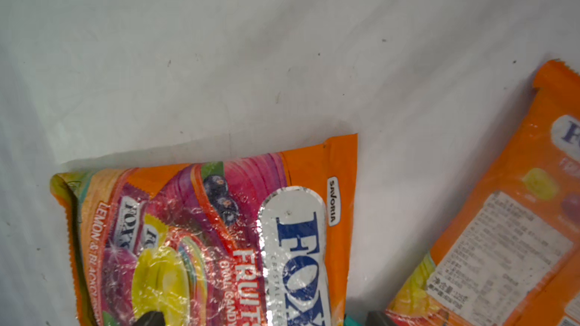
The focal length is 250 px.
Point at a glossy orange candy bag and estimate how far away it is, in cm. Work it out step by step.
Location: (216, 243)
Edges: (76, 297), (348, 261)
Size in pixels = √((348 - 76)² + (297 - 261)²) = 274 px
Actual size ≈ 15.0 cm
Depth = focal length · actual size / size in pixels = 250 · 15.0 / 274 = 13.7 cm
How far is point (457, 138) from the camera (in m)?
0.134
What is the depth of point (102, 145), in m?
0.140
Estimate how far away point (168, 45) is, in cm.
12.7
